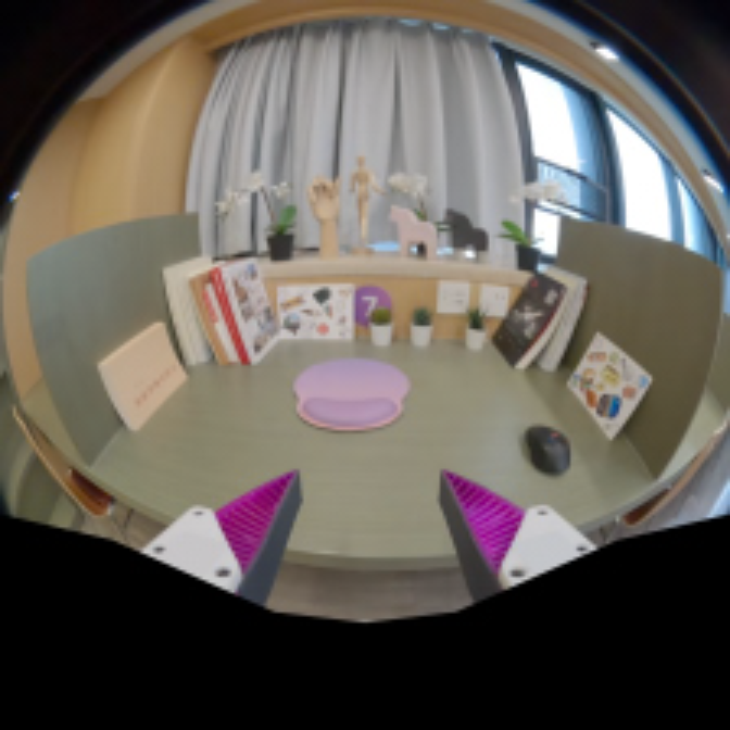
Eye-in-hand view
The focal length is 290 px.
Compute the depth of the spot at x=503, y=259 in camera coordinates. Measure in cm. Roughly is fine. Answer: 93 cm
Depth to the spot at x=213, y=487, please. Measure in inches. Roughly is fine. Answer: 13 in
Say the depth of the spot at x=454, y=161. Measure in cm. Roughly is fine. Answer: 87 cm
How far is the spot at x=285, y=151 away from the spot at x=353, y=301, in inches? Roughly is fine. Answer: 32 in
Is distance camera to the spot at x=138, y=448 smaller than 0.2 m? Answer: nope
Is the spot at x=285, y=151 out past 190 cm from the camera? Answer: nope
